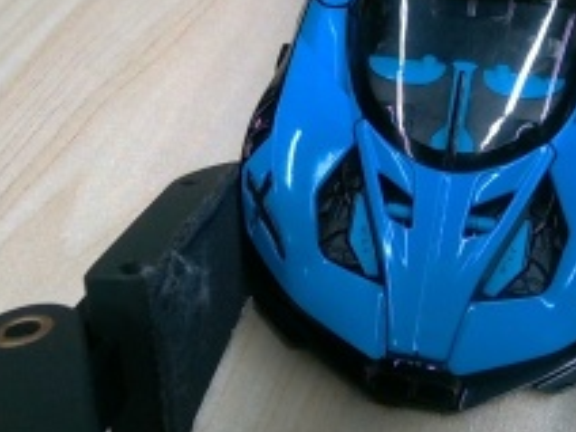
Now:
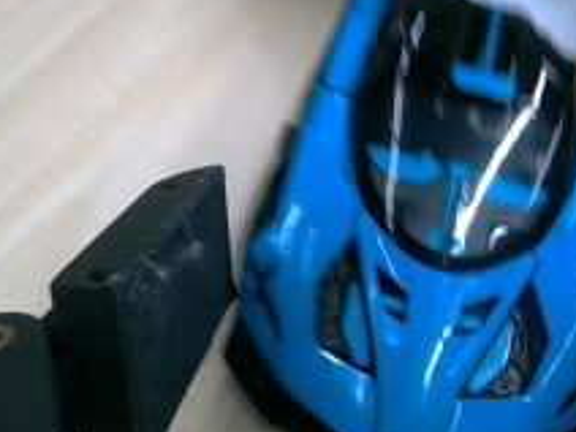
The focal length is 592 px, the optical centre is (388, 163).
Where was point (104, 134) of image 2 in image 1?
[88, 123]
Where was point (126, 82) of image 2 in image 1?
[109, 68]
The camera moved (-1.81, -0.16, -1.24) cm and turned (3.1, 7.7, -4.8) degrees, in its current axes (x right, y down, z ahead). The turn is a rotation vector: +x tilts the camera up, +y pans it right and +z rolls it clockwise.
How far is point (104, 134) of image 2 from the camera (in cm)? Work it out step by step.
In image 1: (88, 123)
Lens distortion: small
With the camera's turn undone = (88, 123) rotated by (-3.1, -7.7, 4.8) degrees = (-15, 123)
Shift in x = -15 − 104 = -119 px
Pixels from centre = -15 − 388 = -403 px
Depth = (focal length × move right − pixels from centre × move ahead) / shift = (592 × (-1.81) − (-403) × (-1.24)) / (-119) = (-1071.52 − 499.72) / (-119) = -1571.24 / (-119) = 13.2 cm
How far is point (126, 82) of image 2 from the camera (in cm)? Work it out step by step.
In image 1: (109, 68)
Lens distortion: small
With the camera's turn undone = (109, 68) rotated by (-3.1, -7.7, 4.8) degrees = (16, 67)
Shift in x = 16 − 126 = -110 px
Pixels from centre = 16 − 388 = -372 px
Depth = (focal length × move right − pixels from centre × move ahead) / shift = (592 × (-1.81) − (-372) × (-1.24)) / (-110) = (-1071.52 − 461.28) / (-110) = -1532.8 / (-110) = 13.9 cm
